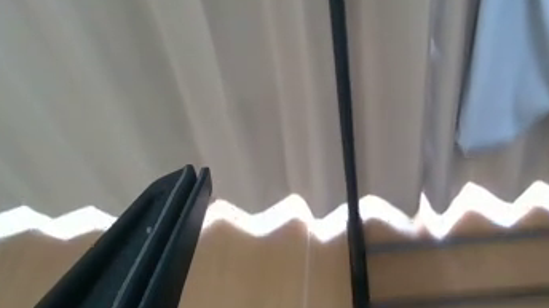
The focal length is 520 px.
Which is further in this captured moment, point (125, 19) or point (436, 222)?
point (436, 222)

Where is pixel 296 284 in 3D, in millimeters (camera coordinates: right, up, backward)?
(52, -308, -1229)

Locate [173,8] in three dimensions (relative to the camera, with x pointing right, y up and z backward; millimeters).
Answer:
(-169, 250, -975)

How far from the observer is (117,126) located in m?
1.17

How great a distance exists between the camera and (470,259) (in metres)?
1.18

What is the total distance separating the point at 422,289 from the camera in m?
1.15

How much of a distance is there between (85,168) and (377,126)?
2.251ft

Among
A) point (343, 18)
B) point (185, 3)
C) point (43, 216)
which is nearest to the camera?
point (343, 18)

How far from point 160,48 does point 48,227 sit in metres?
0.69

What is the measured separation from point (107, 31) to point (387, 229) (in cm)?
75.3

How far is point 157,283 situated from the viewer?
0.13 metres

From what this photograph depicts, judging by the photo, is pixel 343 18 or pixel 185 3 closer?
pixel 343 18

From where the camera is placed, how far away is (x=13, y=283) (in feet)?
4.64

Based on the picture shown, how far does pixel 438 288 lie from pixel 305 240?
0.35 m

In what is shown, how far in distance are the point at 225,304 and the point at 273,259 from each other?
15.7cm

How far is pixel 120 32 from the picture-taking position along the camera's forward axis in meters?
1.03

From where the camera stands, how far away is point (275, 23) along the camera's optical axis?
3.231 ft

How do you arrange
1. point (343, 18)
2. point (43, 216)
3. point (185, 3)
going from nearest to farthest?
point (343, 18), point (185, 3), point (43, 216)

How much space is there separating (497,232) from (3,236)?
131.2 cm

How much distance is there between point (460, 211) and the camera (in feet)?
4.14

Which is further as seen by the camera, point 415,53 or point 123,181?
point 123,181

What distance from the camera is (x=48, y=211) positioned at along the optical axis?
4.734ft

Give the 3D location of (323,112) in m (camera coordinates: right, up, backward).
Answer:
(0.102, 0.084, -1.080)
